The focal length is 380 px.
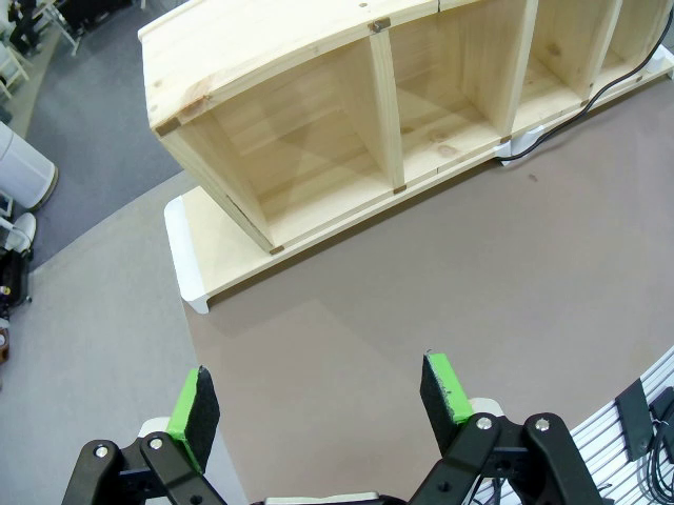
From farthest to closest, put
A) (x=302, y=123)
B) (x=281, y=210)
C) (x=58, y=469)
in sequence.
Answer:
(x=58, y=469)
(x=302, y=123)
(x=281, y=210)

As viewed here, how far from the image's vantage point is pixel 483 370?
18.34 inches

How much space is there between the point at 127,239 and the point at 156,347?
0.47 m

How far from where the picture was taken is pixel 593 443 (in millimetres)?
499

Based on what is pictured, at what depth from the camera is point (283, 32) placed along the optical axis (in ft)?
0.93

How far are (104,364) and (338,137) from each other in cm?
118.2

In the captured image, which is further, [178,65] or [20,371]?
[20,371]

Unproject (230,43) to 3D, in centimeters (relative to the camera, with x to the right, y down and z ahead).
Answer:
(-9.5, -19.1, 29.3)

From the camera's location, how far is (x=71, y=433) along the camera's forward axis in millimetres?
1095

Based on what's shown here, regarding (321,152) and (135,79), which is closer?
(321,152)

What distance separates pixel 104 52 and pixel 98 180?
4.528 feet

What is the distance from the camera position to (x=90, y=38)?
2373 millimetres

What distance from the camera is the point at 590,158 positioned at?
0.54 meters

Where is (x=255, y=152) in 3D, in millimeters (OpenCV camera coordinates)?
(-130, -170, 587)

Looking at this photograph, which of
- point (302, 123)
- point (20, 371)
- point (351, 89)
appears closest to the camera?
point (351, 89)

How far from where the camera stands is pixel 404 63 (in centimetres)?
54.3

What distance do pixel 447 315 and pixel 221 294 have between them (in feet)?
1.13

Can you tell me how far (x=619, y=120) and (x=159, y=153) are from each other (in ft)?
5.49

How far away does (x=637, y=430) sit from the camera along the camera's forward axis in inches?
18.58

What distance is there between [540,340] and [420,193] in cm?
28.4

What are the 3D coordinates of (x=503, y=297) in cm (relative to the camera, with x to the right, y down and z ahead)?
(23.2, 5.4, 49.5)

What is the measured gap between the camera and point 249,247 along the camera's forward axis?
0.55 meters

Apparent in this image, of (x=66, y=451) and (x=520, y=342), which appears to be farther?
(x=66, y=451)
